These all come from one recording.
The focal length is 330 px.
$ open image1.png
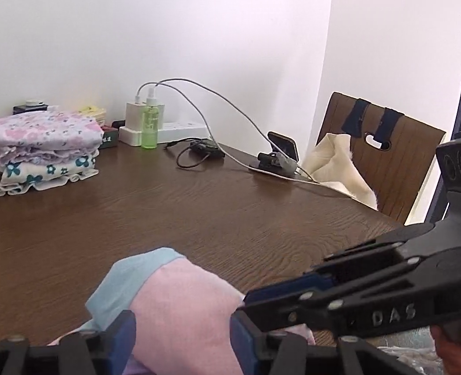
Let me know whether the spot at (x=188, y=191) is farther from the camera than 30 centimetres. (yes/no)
yes
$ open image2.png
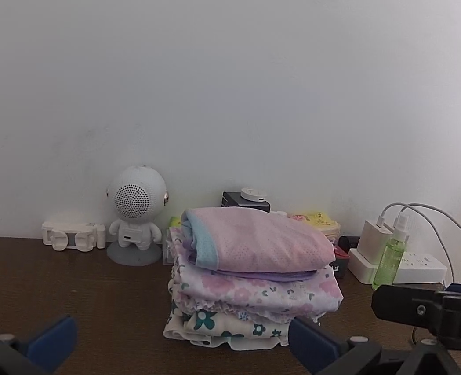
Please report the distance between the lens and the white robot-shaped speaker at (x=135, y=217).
42.3 centimetres
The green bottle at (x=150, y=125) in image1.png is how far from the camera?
64.6 centimetres
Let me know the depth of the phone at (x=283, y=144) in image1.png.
64.8 centimetres
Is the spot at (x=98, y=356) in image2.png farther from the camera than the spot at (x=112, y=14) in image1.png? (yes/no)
no
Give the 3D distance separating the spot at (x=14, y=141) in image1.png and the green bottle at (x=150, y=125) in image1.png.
32.0 centimetres
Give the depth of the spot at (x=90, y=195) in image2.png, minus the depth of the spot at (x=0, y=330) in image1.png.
29.1 centimetres
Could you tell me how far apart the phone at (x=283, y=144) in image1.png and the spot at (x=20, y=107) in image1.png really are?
51.6 centimetres
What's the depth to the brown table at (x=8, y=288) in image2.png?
32.1 centimetres
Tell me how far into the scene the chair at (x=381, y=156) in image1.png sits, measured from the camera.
91.9 centimetres
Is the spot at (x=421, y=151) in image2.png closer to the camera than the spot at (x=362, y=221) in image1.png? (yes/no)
no
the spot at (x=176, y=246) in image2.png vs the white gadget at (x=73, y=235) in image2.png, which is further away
the white gadget at (x=73, y=235) in image2.png
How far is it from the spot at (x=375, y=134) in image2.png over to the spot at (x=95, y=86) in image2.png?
46.1 centimetres
